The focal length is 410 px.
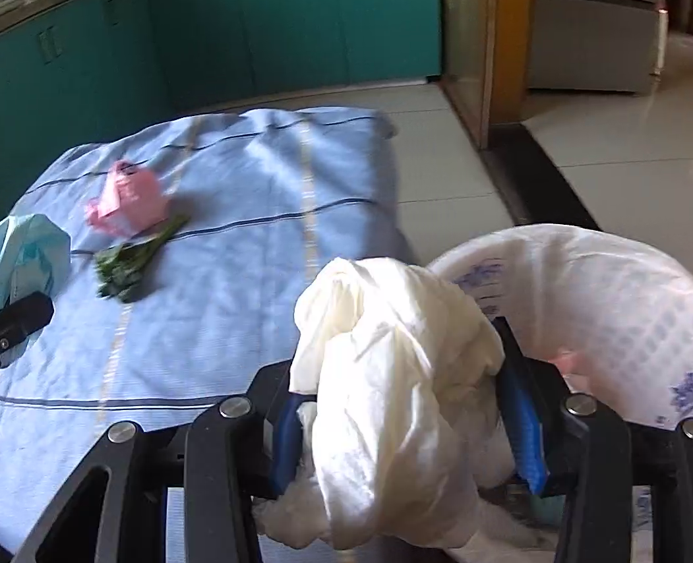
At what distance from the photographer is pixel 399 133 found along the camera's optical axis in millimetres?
1386

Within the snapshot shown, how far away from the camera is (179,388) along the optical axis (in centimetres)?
24.3

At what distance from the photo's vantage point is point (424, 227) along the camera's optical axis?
41.15 inches

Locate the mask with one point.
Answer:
[21,253]

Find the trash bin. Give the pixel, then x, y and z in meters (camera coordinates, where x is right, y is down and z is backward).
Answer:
(646, 326), at (0.265, 0.051, -0.292)

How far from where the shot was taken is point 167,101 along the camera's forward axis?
63.61 inches

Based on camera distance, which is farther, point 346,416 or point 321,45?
point 321,45

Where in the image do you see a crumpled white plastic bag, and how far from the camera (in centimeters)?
(396,365), 8.3 centimeters

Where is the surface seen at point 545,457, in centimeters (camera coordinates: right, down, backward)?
(3.6, 3.5, -6.6)

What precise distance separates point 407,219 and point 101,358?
35.81 inches

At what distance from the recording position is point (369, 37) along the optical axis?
4.906 ft

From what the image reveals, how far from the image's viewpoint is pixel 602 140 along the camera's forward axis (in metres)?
1.239

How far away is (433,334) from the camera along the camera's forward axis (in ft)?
0.285

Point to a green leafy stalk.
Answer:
[132, 260]

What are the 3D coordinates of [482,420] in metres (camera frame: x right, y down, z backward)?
(0.033, 0.036, -0.094)

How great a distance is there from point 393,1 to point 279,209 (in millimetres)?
1495

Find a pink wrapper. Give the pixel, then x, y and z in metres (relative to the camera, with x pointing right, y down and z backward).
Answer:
(126, 198), at (-0.199, -0.066, -0.320)

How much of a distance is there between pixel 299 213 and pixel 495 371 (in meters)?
0.275

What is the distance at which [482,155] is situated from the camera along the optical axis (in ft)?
4.015

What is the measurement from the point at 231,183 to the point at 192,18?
1516mm

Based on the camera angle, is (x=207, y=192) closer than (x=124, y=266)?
No

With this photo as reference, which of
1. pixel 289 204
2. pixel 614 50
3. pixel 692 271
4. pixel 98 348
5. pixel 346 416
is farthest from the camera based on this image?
pixel 614 50
